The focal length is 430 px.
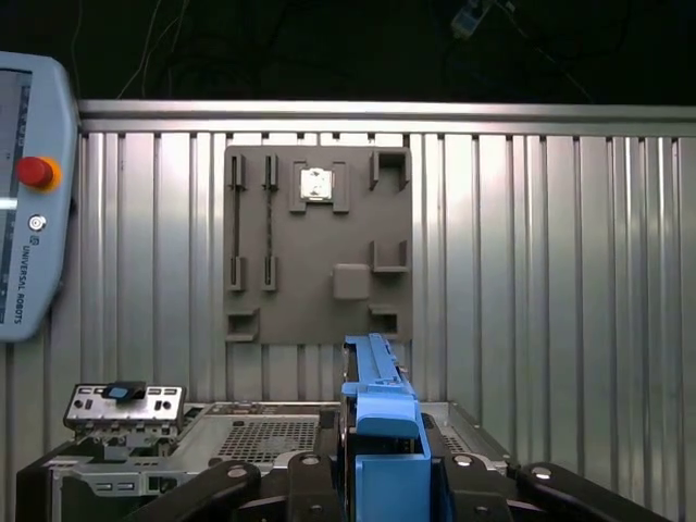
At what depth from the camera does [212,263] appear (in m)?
0.47

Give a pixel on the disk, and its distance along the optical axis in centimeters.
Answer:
(376, 404), 13.1 centimeters

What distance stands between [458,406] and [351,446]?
0.37 metres

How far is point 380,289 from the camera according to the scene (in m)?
0.47

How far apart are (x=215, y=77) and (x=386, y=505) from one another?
1.40 m

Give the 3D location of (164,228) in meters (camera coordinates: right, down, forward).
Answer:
(-0.201, -0.041, 0.470)

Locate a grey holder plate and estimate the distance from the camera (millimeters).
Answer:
(315,250), 467 millimeters

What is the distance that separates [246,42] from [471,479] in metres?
1.44

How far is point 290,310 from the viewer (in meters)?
0.47

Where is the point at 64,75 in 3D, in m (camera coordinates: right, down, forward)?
(-0.295, -0.199, 0.443)

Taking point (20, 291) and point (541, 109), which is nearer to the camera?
point (20, 291)

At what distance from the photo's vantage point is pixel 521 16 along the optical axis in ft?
4.28

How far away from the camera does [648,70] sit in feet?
4.35

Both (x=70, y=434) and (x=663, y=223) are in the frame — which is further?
(x=663, y=223)

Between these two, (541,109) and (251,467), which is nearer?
(251,467)

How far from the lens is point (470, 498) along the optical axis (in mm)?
94

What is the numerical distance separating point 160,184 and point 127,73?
106.7 centimetres

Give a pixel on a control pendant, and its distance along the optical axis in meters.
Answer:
[32, 219], 0.431 meters

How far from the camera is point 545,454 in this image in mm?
482

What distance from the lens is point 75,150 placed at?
46.4 centimetres
